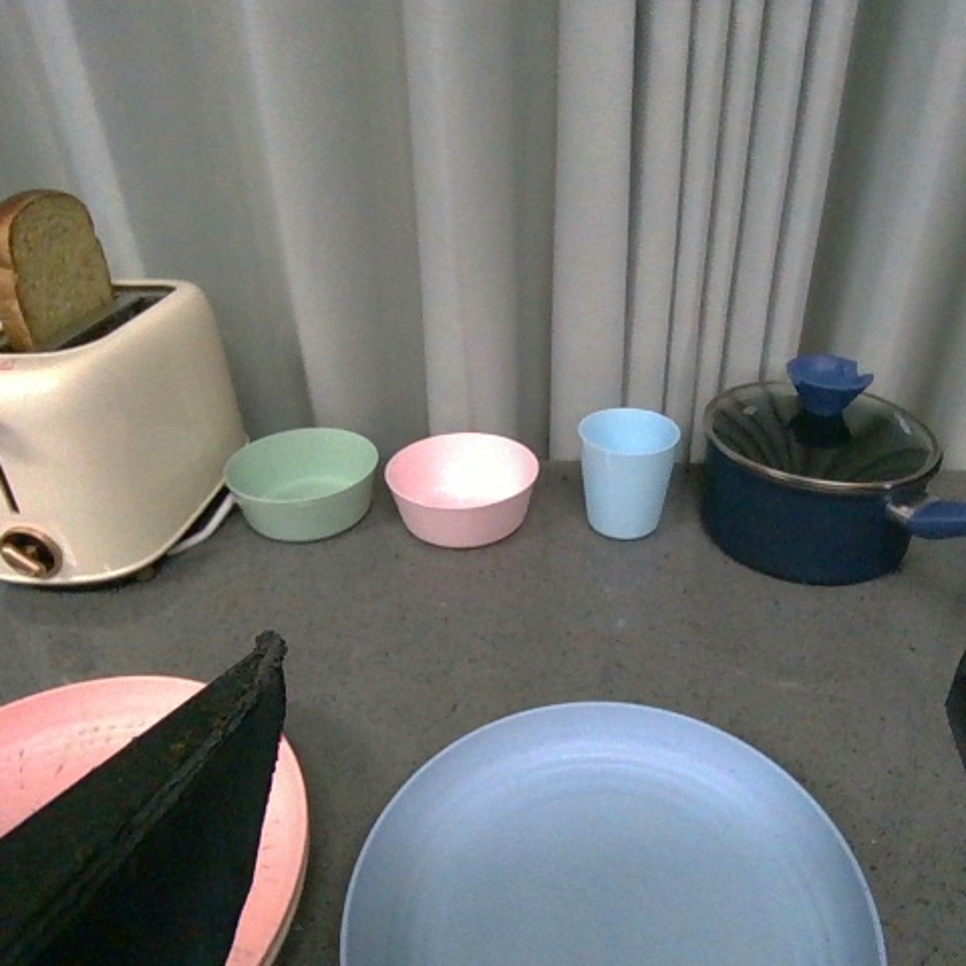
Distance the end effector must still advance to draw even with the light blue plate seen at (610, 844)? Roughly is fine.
Looks like 17 cm.
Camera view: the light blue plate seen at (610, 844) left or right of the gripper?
Right for the light blue plate seen at (610, 844).
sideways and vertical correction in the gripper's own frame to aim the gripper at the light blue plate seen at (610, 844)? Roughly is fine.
Go 2 cm right and 27 cm down.
